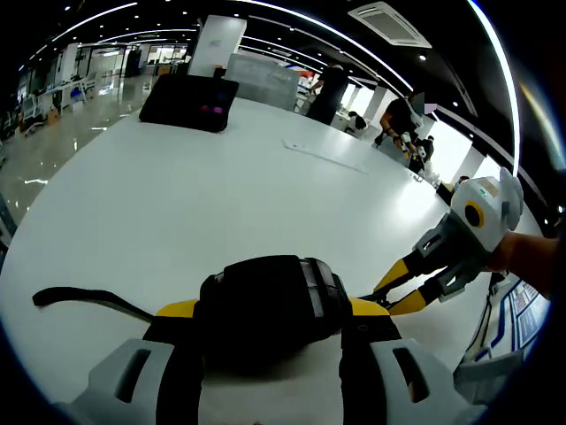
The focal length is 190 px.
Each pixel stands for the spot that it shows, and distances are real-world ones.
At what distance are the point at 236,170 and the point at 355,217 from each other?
0.230 m

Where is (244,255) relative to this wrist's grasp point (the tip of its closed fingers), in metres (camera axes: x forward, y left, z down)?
(0.076, 0.039, -0.017)

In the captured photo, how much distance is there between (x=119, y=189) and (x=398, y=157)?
1765 mm

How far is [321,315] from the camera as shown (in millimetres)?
77

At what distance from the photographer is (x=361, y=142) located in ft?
3.582

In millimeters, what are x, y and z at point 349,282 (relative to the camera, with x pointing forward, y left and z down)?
(209, -88, 83)

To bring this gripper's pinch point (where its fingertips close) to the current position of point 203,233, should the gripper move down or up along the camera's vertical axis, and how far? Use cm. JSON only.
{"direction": "up", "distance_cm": 3.9}

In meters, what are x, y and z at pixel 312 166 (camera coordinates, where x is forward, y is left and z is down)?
(0.434, -0.082, -0.119)

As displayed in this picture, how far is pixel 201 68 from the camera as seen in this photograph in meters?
3.784

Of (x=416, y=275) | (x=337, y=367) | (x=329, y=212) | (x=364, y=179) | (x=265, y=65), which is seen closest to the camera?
(x=337, y=367)

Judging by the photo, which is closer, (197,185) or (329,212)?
(197,185)

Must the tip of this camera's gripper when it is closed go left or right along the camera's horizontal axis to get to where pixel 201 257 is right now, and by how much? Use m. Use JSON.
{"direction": "left", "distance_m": 0.079}

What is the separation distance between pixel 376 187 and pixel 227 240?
1.607ft

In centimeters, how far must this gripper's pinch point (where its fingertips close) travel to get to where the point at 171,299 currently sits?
9.5

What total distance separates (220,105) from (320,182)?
0.297 meters

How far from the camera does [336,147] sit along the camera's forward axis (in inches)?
26.78

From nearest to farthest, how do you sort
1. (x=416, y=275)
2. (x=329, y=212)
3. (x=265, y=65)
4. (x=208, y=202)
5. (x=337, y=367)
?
(x=337, y=367), (x=416, y=275), (x=208, y=202), (x=329, y=212), (x=265, y=65)

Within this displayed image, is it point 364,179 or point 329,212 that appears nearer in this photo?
point 329,212

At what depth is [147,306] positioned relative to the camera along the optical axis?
0.371 feet

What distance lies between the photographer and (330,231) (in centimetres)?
27.0

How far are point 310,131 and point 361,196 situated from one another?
44.6 centimetres

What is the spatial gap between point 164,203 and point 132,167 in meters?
0.108

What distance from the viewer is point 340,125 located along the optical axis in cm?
300.1

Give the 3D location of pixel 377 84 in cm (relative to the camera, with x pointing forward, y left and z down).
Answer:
(445.4, -329.1, -435.9)

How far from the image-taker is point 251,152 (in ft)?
1.224

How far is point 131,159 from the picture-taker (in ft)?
0.761
